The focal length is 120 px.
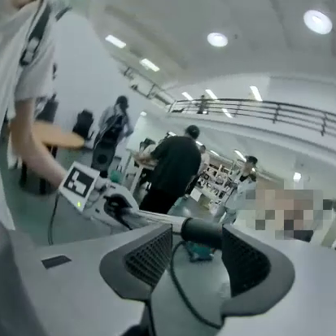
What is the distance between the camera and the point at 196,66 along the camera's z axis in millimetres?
5319

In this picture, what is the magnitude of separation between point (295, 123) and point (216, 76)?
4.12 m

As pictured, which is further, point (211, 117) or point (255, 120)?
point (211, 117)

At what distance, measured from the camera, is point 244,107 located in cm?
334.2

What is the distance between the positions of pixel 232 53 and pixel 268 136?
13.555 ft

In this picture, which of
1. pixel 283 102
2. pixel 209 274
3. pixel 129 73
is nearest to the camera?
pixel 209 274

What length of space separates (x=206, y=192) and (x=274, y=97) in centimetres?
388.3

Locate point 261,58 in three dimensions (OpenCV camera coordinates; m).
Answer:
(3.204, -4.152, 2.739)

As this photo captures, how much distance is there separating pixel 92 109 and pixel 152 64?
6.06m

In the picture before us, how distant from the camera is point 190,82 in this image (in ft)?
19.96

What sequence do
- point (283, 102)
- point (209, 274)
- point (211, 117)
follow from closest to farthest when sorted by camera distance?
point (209, 274) → point (283, 102) → point (211, 117)

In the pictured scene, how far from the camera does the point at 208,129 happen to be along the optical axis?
431.7 cm

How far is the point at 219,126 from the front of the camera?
147.01 inches

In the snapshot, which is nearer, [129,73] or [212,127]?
[212,127]

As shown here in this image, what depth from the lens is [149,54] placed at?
5916 millimetres

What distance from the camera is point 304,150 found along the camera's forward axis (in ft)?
5.46

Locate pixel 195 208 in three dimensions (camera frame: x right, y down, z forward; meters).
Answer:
(0.743, 1.144, 3.279)

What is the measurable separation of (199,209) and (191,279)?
231.9cm

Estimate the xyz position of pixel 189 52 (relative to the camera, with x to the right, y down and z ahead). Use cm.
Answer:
(76.9, -557.5, 455.3)

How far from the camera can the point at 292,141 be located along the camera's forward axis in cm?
191.3

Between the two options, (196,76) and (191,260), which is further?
(196,76)

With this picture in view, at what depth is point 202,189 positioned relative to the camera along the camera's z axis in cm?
412.0

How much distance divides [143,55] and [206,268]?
32.030ft
